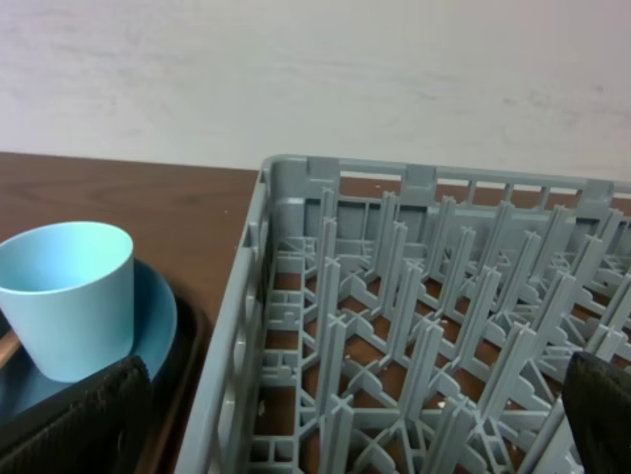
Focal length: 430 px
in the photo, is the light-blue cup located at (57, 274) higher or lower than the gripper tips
higher
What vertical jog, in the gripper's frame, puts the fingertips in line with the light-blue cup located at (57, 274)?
6.8 cm down
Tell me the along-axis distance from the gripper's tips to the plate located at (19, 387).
12.7 cm
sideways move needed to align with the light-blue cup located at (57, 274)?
19.2 cm left
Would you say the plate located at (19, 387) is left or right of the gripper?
left
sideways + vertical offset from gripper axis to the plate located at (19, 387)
20.6 cm left; 12.5 cm down
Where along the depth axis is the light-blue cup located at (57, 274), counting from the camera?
27.8 cm
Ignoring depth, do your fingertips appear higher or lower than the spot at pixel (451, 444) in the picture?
higher
